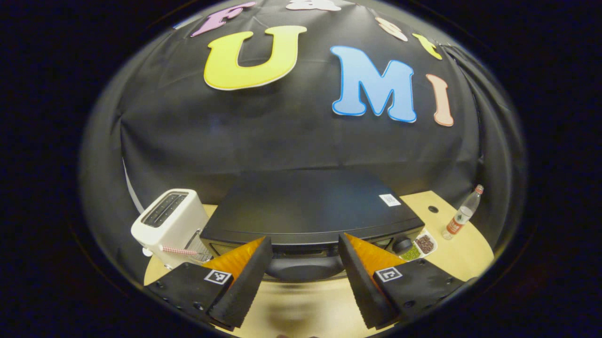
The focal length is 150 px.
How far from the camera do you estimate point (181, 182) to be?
46.4 centimetres

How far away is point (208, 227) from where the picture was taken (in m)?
0.171

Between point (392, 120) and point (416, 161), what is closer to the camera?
point (392, 120)

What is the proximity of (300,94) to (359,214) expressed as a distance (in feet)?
1.235

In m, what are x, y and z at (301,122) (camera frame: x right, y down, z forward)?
(-0.001, -0.164, 0.412)

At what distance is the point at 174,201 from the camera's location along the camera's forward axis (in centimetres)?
27.4

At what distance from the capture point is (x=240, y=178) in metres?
0.329

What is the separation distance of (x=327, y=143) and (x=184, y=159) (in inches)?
19.72

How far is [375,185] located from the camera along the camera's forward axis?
299 mm

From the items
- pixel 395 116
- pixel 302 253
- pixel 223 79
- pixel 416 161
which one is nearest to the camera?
pixel 302 253

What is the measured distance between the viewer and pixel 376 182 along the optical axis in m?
0.311

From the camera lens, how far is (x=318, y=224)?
19.3cm

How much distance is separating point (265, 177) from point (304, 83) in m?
0.316

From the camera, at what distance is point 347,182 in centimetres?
31.6

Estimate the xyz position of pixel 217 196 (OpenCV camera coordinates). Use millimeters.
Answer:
(-327, 109, 510)

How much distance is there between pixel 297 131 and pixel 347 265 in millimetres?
397

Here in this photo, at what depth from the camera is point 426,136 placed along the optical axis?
17.86 inches

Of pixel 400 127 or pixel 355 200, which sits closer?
pixel 355 200

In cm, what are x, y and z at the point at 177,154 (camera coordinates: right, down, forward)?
(-44.9, -7.4, 40.5)

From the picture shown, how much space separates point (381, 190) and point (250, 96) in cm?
42.8

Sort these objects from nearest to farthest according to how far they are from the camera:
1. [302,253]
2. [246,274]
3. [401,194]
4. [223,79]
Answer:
[246,274]
[302,253]
[223,79]
[401,194]

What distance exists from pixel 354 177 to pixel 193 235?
415 millimetres

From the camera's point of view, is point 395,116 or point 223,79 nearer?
point 223,79
